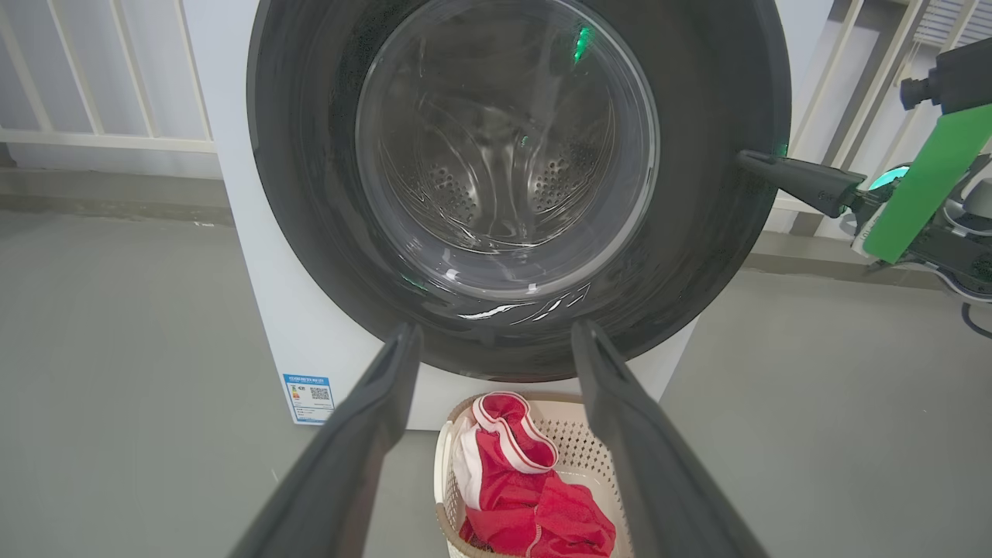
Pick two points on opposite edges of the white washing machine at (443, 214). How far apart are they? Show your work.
Actual span ~ 55.4 cm
Endpoints: (233, 214), (767, 214)
Span in pixels = 767 - 233 = 534 px
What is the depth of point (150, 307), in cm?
82.9
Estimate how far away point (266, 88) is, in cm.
32.7
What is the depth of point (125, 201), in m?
1.109
